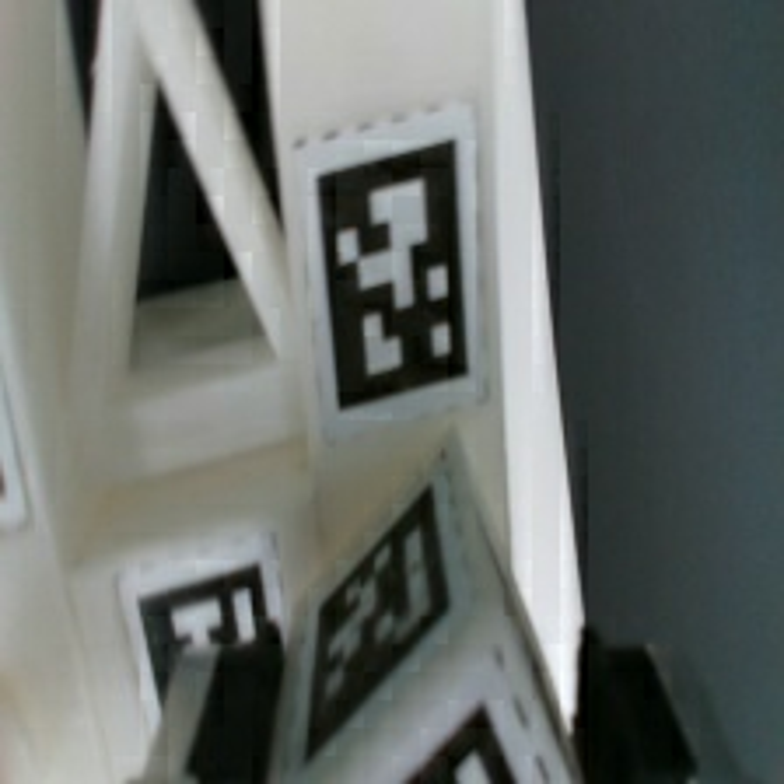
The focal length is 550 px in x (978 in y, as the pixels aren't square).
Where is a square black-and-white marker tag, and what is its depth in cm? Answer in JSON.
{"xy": [390, 208], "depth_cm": 8.0}
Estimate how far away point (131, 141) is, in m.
0.09
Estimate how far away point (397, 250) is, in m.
0.08
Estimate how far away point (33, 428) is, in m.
0.08
